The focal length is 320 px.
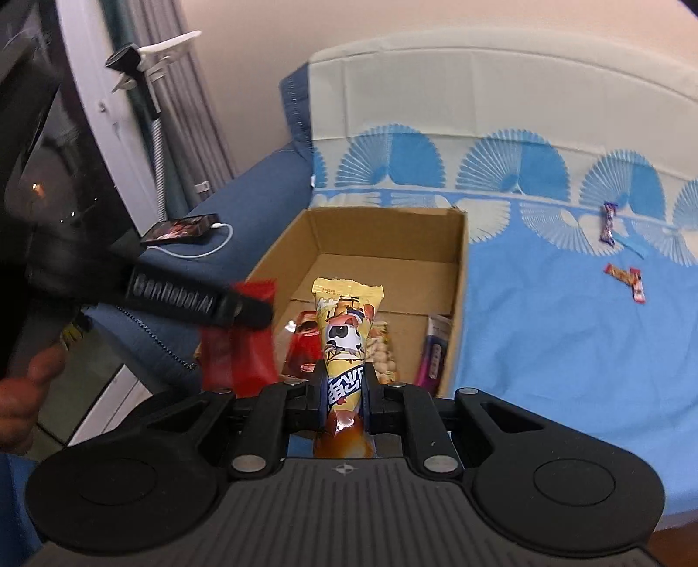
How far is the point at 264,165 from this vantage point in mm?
774

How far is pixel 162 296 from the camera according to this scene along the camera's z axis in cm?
11.1

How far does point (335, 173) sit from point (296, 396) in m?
0.762

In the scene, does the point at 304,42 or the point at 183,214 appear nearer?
the point at 304,42

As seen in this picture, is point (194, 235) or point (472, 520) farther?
point (194, 235)

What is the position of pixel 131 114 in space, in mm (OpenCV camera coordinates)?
(-739, -618, 821)

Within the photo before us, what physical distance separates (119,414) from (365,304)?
1.302m

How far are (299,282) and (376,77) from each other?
52.4 centimetres

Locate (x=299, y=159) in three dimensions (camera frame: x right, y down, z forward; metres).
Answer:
(-0.121, -0.349, 0.799)

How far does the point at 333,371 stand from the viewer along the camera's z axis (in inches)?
4.89

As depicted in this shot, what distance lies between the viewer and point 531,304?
0.464 meters

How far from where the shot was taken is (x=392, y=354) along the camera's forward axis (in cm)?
41.0

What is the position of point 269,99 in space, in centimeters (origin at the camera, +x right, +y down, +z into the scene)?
(-25.9, -66.2, 95.7)

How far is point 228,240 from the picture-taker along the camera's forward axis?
50.6 cm

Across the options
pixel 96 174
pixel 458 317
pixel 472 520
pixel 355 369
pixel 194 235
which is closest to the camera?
pixel 472 520

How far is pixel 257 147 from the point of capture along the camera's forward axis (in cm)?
110.9

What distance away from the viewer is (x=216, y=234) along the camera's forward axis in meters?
0.547

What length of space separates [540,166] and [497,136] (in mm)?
118

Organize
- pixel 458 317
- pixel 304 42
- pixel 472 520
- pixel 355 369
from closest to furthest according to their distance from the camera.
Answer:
pixel 472 520
pixel 355 369
pixel 458 317
pixel 304 42

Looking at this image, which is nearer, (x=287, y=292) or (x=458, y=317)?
(x=458, y=317)

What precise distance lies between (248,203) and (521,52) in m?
0.700

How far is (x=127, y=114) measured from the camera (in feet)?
2.791

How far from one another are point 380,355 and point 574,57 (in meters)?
0.763
